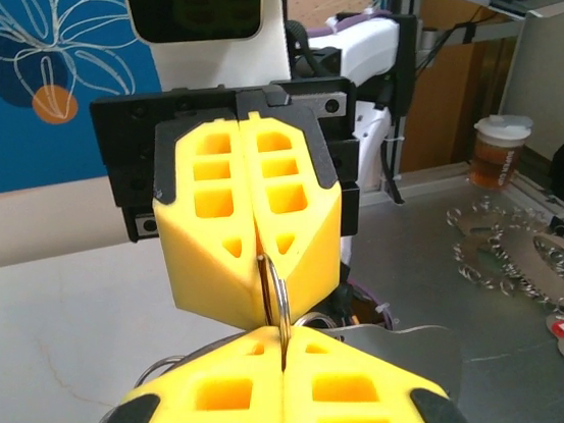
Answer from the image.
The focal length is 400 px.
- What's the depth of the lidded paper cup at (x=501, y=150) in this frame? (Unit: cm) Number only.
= 75.9
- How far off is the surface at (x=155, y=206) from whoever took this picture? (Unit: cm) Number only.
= 10.3
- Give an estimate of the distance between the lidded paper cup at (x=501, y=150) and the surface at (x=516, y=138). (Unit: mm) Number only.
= 34
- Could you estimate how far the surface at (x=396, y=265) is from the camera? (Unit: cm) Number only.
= 65.0
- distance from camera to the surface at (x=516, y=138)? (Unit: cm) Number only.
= 73.5
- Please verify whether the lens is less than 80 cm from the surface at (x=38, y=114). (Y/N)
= Y.
